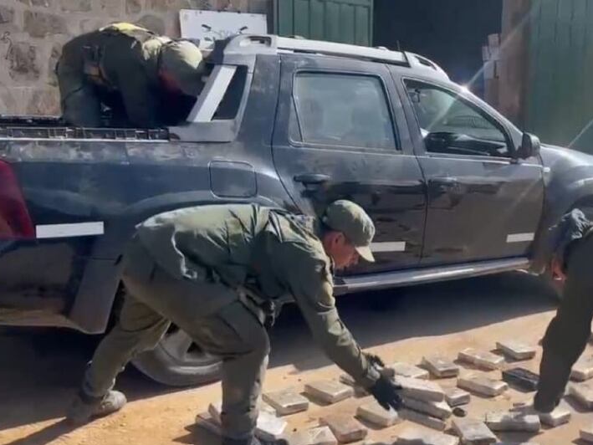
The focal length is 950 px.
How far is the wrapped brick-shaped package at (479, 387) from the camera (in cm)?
514.1
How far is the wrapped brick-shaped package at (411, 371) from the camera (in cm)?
525.8
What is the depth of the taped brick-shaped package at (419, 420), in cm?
467.2
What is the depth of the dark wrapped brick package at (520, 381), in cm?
531.6
